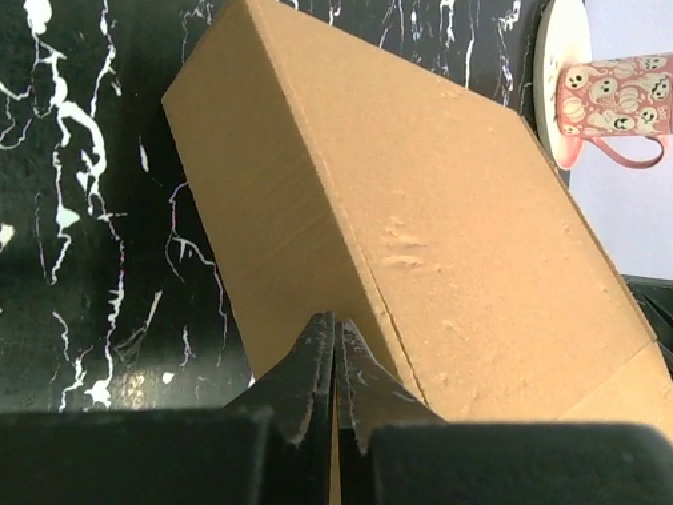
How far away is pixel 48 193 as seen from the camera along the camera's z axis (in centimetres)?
18.5

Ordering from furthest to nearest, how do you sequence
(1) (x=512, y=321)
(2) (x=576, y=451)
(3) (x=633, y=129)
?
(3) (x=633, y=129), (1) (x=512, y=321), (2) (x=576, y=451)

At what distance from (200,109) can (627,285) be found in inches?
11.99

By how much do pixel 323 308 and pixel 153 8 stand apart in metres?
0.145

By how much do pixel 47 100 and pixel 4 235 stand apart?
0.049 metres

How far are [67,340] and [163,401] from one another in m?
0.054

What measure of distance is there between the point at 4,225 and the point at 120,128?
56 mm

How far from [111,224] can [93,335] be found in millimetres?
44

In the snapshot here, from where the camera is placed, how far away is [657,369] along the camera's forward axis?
29.4 cm

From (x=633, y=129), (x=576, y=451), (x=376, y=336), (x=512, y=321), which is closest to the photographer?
(x=576, y=451)

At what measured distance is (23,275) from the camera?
180mm

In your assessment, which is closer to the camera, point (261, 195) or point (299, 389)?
point (299, 389)

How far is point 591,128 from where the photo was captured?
23.37 inches

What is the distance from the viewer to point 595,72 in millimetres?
576

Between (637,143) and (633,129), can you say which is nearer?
(633,129)

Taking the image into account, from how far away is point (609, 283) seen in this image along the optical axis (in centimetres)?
30.6

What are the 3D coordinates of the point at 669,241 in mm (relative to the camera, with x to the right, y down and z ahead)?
(458, -15, 700)

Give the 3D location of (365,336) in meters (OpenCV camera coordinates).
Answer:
(0.008, 0.023, 0.145)

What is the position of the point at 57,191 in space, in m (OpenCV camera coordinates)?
(-0.100, -0.022, 0.187)

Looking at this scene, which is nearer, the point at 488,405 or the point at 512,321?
the point at 488,405

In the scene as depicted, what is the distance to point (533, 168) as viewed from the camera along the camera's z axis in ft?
1.013

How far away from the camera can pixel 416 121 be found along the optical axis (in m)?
0.219

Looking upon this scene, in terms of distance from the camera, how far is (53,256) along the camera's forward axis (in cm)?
18.8
